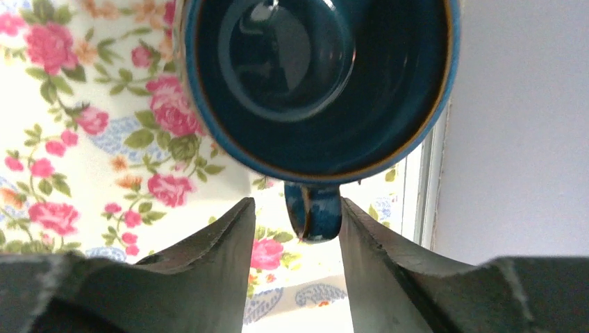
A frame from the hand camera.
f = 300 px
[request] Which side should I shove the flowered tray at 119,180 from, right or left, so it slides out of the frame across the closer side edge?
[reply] Right
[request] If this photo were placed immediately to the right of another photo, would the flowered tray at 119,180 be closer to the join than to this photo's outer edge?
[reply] Yes
